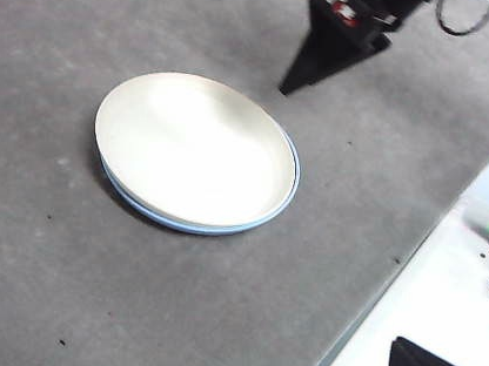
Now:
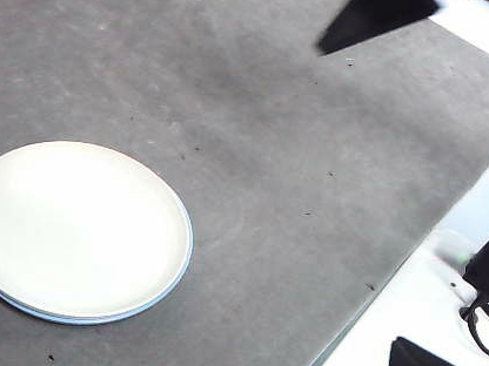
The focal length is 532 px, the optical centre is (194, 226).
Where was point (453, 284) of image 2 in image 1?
[482, 255]
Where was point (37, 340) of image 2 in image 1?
[46, 325]
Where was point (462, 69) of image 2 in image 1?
[484, 29]
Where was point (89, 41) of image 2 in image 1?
[91, 10]
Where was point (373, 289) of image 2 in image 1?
[398, 262]
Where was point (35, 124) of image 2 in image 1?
[37, 99]
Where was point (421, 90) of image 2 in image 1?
[442, 52]
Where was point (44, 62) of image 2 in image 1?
[44, 33]
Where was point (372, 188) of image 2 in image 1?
[393, 156]
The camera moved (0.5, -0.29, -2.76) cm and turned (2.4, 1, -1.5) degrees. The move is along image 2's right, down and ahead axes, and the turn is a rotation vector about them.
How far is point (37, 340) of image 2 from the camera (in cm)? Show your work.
Match in image 1: (46, 325)
Lens distortion: small
Corrected for the turn = (46, 325) rotated by (-2.4, -1, 1.5) degrees = (32, 345)
Parallax in x = 32 - 37 = -5 px, too small to triangulate
Estimated depth ≈ 43.9 cm
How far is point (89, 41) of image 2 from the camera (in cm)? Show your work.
Match in image 1: (91, 10)
Lens distortion: small
Corrected for the turn = (91, 10) rotated by (-2.4, -1, 1.5) degrees = (88, 32)
Parallax in y = 32 - 41 = -9 px, too small to triangulate
Estimated depth ≈ 71.8 cm
